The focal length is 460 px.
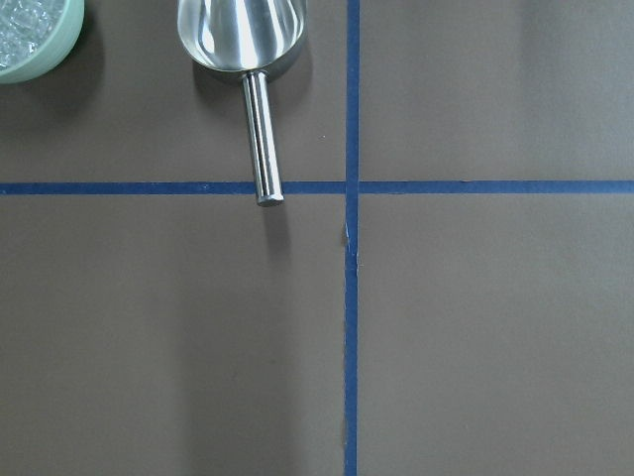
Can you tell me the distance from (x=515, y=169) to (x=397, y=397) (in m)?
0.201

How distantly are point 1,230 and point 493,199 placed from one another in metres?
0.400

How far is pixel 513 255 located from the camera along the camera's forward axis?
0.358 metres

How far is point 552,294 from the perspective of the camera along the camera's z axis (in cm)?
35.5

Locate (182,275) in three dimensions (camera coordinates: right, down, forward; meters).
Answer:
(-0.109, 0.031, 0.369)

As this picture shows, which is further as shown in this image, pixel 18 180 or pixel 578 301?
pixel 18 180

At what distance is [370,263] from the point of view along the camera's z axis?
1.189 ft

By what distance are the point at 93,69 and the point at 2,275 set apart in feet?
0.606

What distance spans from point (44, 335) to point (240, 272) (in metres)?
0.169

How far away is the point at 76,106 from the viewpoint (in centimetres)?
37.7

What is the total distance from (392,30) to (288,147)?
0.412ft

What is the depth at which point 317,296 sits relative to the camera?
1.193 ft

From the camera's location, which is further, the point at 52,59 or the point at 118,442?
the point at 118,442

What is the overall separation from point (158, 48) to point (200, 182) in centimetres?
11.7

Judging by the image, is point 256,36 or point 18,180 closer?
point 256,36

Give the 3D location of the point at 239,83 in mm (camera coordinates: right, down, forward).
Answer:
(-58, -113, 339)

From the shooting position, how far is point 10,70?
0.321 metres

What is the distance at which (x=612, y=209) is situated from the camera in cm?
35.5

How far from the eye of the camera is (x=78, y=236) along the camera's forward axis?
0.374 meters

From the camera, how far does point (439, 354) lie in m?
0.358

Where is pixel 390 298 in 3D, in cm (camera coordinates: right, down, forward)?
(5.7, 4.9, 36.1)
